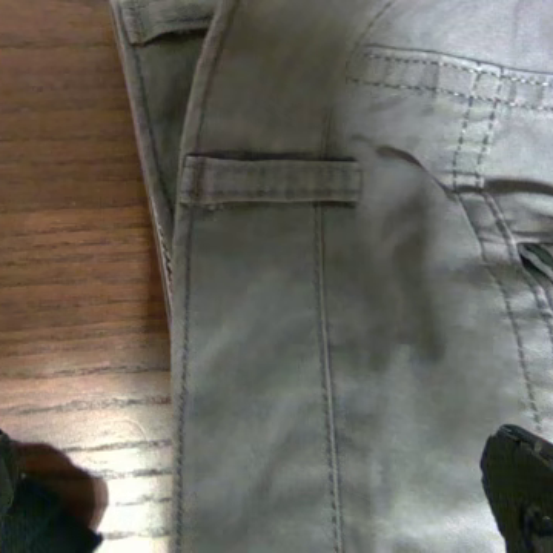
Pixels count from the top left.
required lateral move for the grey cloth near (443, 166) - right
jaw tips to the grey cloth near (443, 166) forward along the gripper's pointing direction - 6 centimeters
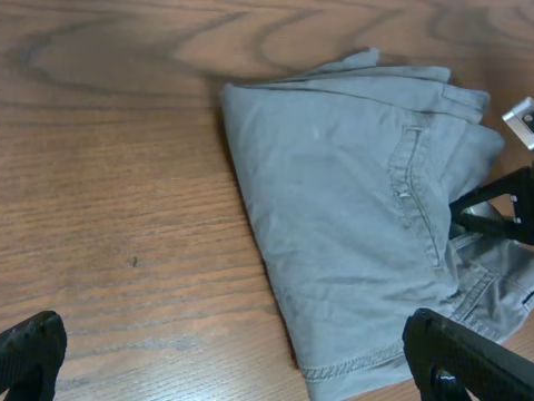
required lateral move for the grey cloth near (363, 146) - right
jaw tips to the grey cloth forward along the gripper's pointing direction - 25 centimeters
